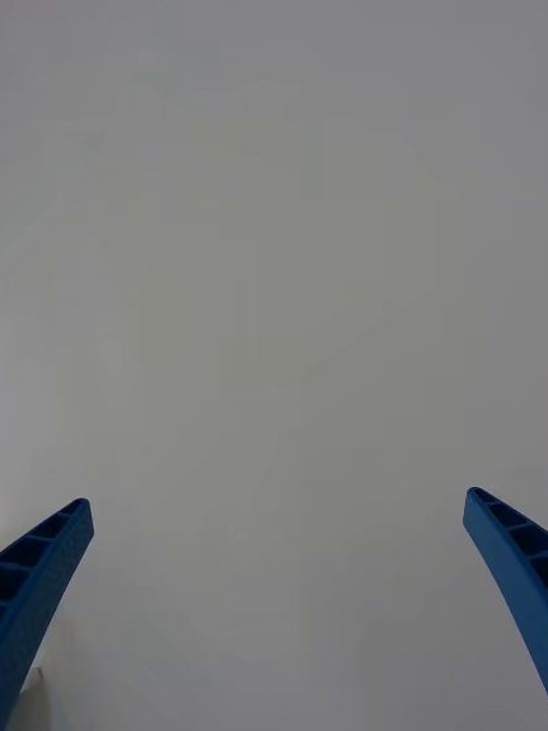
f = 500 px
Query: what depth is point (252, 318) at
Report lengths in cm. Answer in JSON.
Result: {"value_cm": 35.8}
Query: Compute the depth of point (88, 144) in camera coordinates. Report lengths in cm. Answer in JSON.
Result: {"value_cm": 43.4}
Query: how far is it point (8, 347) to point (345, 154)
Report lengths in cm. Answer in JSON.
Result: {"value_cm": 38.4}
